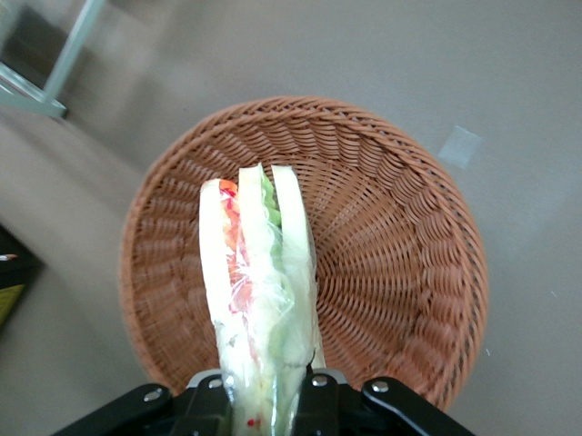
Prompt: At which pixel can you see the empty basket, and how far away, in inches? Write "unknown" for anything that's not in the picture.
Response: (392,254), 11.8 inches

